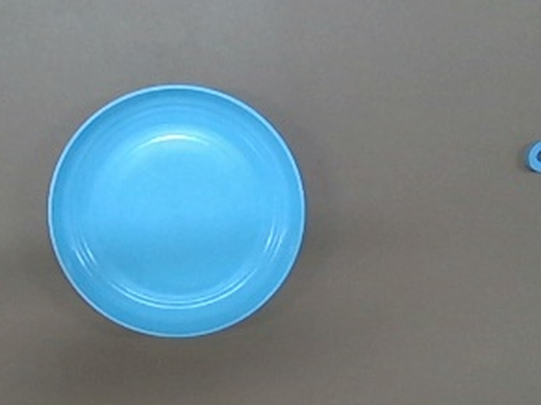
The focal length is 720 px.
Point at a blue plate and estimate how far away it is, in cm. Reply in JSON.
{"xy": [176, 184], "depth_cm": 56.8}
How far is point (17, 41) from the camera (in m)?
0.551
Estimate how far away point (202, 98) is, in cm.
54.6
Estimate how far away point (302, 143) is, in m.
0.573
